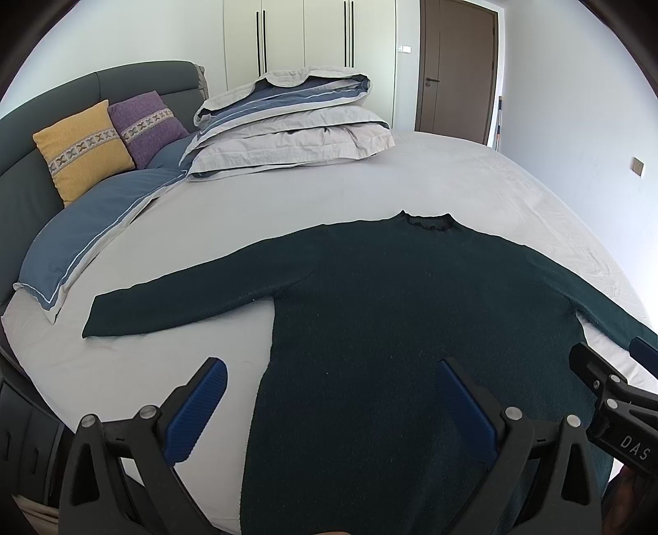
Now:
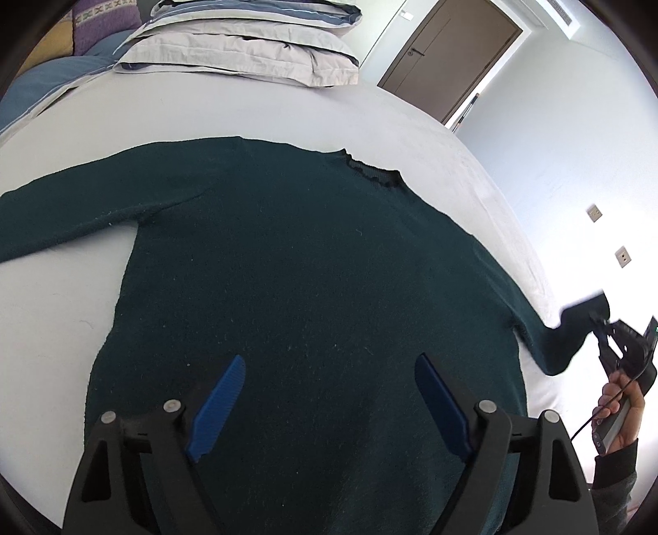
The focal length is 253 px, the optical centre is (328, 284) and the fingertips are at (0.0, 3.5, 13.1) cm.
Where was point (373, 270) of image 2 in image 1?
[442, 299]
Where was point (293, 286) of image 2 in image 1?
[388, 321]
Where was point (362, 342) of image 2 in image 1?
[439, 350]
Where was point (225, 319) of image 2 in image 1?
[347, 347]
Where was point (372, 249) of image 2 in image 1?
[438, 284]
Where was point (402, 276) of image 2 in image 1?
[465, 298]
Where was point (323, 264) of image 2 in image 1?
[406, 303]
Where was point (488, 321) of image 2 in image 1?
[548, 314]
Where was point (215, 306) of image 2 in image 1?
[339, 341]
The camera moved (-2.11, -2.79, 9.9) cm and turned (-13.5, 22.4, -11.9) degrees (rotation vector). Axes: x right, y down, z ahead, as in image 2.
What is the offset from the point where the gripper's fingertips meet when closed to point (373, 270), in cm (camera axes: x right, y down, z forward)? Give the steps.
Same point in image 1: (442, 299)
Lens distortion: too large to triangulate
Depth ~ 23.7 cm
Right of the camera = (x - centre x) * depth / focal length = (373 - 328) * 23.7 / 253 = 4.2 cm
Down from the camera = (y - centre y) * depth / focal length = (270 - 284) * 23.7 / 253 = -1.3 cm
Offset = (right, down, depth) - fingertips = (4.2, -1.3, 23.7) - (0.0, 3.5, 13.1) = (4.2, -4.8, 10.6) cm
Would the fingertips close on that exact spot? no
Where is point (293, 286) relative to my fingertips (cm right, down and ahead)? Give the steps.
Same point in image 1: (388, 321)
Lens distortion: small
Without the rotation = (388, 321) rotated by (13.5, -22.4, 11.9) degrees = (285, 262)
Shift in y = 262 - 286 = -24 px
Pixels from centre = 262 - 284 = -22 px
Depth = (focal length * move down - pixels from centre * move ahead) / shift = (253 * (-2.79) - (-22) * 9.9) / (-24) = (-705.87 - (-217.8)) / (-24) = -488.07 / (-24) = 20.3 cm
Right of the camera = (x - centre x) * depth / focal length = (293 - 328) * 20.3 / 253 = -2.8 cm
Down from the camera = (y - centre y) * depth / focal length = (286 - 284) * 20.3 / 253 = 0.2 cm
Offset = (right, down, depth) - fingertips = (-2.8, 0.2, 20.3) - (0.0, 3.5, 13.1) = (-2.8, -3.3, 7.2) cm
Would the fingertips close on that exact spot? no
